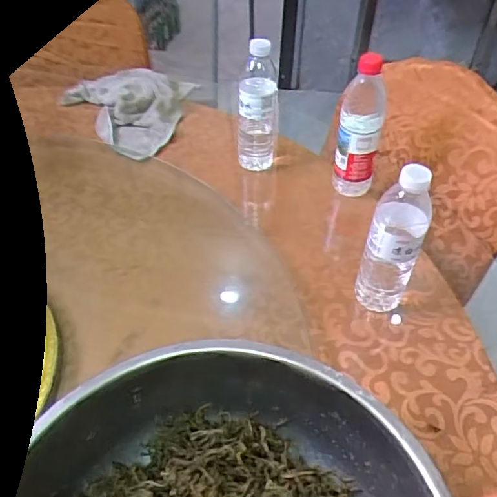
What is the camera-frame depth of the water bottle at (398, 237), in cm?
59.8
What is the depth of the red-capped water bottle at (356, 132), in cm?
75.2
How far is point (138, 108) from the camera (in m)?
0.975
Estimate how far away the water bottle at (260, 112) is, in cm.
80.6
